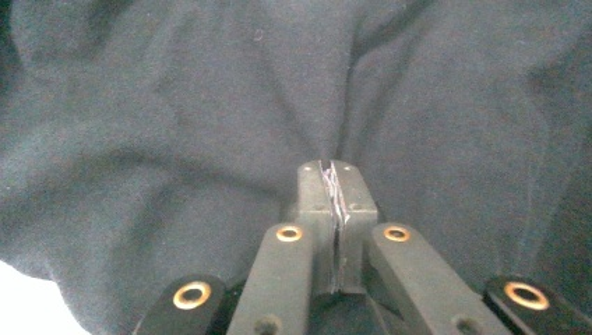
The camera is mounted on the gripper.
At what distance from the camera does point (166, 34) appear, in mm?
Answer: 181 mm.
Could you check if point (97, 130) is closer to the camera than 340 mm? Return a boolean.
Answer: True
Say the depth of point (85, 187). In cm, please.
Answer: 15.5 cm.
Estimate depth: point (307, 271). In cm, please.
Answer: 6.1 cm.
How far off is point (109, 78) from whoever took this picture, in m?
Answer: 0.175 m.
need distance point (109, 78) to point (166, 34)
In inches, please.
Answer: 1.7 in.
